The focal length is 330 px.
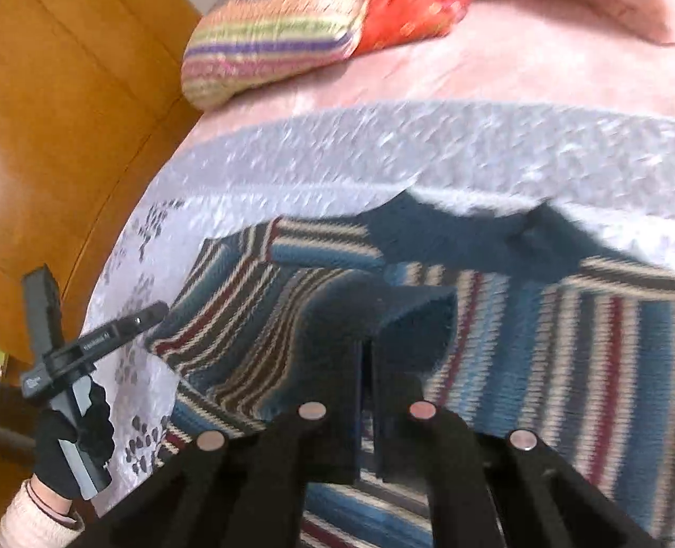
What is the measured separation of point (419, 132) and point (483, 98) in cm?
9.6

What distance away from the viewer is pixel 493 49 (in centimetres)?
35.9

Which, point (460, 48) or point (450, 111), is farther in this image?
point (460, 48)

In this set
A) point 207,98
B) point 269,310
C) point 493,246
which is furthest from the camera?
point 207,98

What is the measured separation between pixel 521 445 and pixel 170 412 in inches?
15.55

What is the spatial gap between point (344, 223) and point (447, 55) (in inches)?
13.46

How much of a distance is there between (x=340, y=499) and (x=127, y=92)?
6.692ft

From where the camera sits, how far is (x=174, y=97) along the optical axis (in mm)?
1602

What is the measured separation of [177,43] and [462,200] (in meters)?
2.103

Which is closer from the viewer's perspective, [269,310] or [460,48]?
[269,310]

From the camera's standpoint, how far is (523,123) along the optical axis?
27.8cm

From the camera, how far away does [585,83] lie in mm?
256

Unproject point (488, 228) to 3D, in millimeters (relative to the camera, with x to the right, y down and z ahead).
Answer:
(122, -37, 243)

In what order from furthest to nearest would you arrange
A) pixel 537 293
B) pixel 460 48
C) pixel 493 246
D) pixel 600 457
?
pixel 460 48, pixel 493 246, pixel 537 293, pixel 600 457

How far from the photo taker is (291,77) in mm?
599

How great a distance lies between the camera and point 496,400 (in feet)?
0.588

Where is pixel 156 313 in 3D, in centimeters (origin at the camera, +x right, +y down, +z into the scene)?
(-18.3, 4.0, 28.8)

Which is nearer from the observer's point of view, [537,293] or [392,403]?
[392,403]

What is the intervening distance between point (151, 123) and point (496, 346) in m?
2.051

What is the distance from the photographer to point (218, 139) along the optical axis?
0.605m

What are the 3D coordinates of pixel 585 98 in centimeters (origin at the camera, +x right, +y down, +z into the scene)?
(28.1, -20.5, 24.9)

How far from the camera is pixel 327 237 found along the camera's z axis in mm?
314

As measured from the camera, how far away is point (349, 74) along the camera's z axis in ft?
1.606
